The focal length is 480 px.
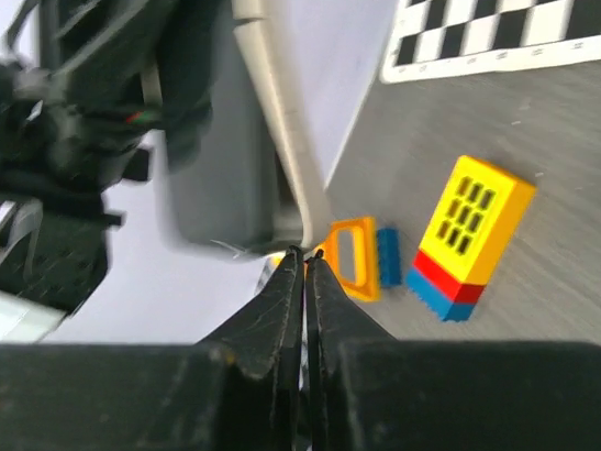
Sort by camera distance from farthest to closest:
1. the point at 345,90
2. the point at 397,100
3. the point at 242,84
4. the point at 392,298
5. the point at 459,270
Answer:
the point at 345,90, the point at 397,100, the point at 392,298, the point at 459,270, the point at 242,84

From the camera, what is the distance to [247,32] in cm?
12.5

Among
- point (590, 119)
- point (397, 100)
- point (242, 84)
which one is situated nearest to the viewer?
point (242, 84)

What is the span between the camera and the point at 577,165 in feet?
1.187

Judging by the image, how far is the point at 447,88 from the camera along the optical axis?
1.628 feet

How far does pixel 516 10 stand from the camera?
1.401 feet

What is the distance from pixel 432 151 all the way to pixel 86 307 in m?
0.554

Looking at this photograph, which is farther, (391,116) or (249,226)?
(391,116)

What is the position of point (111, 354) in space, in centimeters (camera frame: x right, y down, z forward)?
(-1.4, 0.9, 3.5)

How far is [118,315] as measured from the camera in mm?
755

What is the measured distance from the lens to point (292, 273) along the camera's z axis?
0.405 ft

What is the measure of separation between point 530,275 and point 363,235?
0.192 m

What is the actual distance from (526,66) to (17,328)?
1.459ft

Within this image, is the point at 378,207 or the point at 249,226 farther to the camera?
the point at 378,207

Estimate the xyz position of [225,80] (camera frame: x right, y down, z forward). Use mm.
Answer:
(-22, -42, 137)

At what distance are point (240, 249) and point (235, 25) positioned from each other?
63mm

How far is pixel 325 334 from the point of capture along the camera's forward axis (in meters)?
0.085

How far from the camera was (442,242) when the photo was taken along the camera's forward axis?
43.1cm

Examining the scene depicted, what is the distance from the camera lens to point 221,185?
0.146 meters

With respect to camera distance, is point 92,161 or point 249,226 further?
point 92,161

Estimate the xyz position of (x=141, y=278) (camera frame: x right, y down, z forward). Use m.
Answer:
(-0.245, 0.082, 0.739)

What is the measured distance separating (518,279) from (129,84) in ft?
1.130

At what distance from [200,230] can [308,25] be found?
548mm
